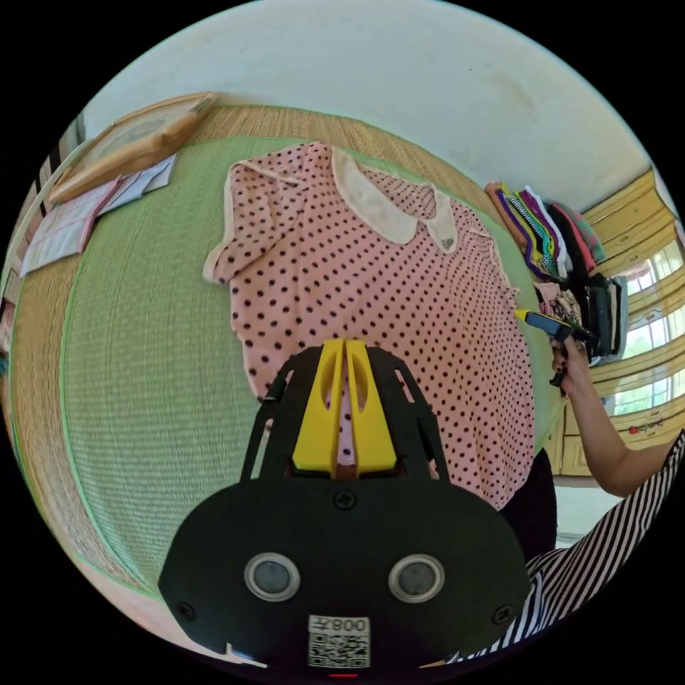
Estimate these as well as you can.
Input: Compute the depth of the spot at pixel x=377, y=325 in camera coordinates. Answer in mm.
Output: 262 mm
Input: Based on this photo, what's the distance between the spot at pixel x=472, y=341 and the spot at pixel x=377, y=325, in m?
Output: 0.205 m
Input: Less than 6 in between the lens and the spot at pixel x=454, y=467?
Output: No
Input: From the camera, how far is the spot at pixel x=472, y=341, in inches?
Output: 13.0 in
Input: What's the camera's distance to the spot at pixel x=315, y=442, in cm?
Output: 6.8 cm
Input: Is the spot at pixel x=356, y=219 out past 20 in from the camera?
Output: No
